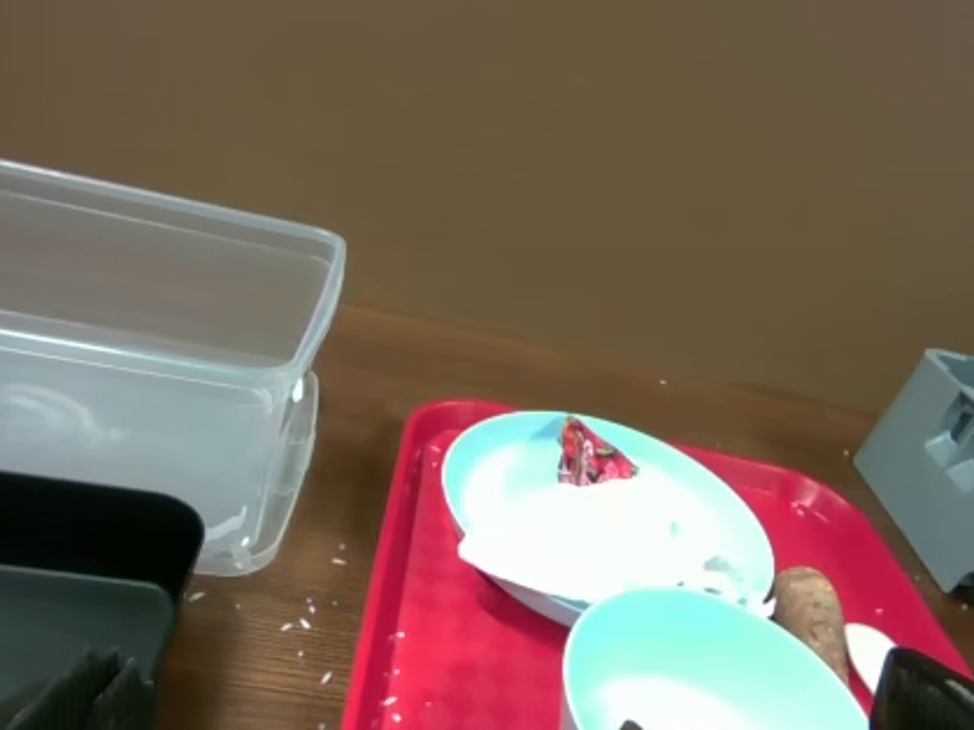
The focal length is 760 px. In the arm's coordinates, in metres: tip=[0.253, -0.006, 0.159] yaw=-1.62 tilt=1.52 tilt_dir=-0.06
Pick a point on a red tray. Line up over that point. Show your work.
Red tray: pixel (456, 686)
Spot straight below the gripper: below the picture
Gap right in the picture ≈ 0.020 m
Gap up in the picture ≈ 0.148 m
Picture right, in the arm's axes = (cos(yaw), sin(yaw)) = (cos(-1.62), sin(-1.62)) = (-0.049, -0.999)
Picture up, in the arm's axes = (-sin(yaw), cos(yaw)) = (0.999, -0.049)
Move = gap right · picture right + gap up · picture up = 0.020 · (-0.049, -0.999) + 0.148 · (0.999, -0.049) = (0.147, -0.027) m
Target = tip + move = (0.253, -0.006) + (0.147, -0.027) = (0.400, -0.033) m
Length of the move = √(0.147² + (-0.027)²) = 0.149 m
Lined up to begin with (within 0.02 m)? 0.149 ≥ 0.02, so no
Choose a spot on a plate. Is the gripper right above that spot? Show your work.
Plate: pixel (503, 454)
Spot straight below the gripper: below the picture
Gap right in the picture ≈ 0.033 m
Gap up in the picture ≈ 0.309 m
Picture right, in the arm's axes = (cos(yaw), sin(yaw)) = (cos(-1.62), sin(-1.62)) = (-0.049, -0.999)
Picture up, in the arm's axes = (-sin(yaw), cos(yaw)) = (0.999, -0.049)
Move = gap right · picture right + gap up · picture up = 0.033 · (-0.049, -0.999) + 0.309 · (0.999, -0.049) = (0.307, -0.048) m
Target = tip + move = (0.253, -0.006) + (0.307, -0.048) = (0.560, -0.054) m
Length of the move = √(0.307² + (-0.048)²) = 0.311 m
Lined up (within 0.02 m)? 0.311 ≥ 0.02, so no
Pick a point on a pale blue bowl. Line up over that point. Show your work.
Pale blue bowl: pixel (684, 666)
Spot straight below the gripper: below the picture
Gap right in the picture ≈ 0.111 m
Gap up in the picture ≈ 0.158 m
Picture right, in the arm's axes = (cos(yaw), sin(yaw)) = (cos(-1.62), sin(-1.62)) = (-0.049, -0.999)
Picture up, in the arm's axes = (-sin(yaw), cos(yaw)) = (0.999, -0.049)
Move = gap right · picture right + gap up · picture up = 0.111 · (-0.049, -0.999) + 0.158 · (0.999, -0.049) = (0.152, -0.119) m
Target = tip + move = (0.253, -0.006) + (0.152, -0.119) = (0.405, -0.125) m
Length of the move = √(0.152² + (-0.119)²) = 0.193 m
Lined up to begin with (within 0.02 m)? 0.193 ≥ 0.02, so no
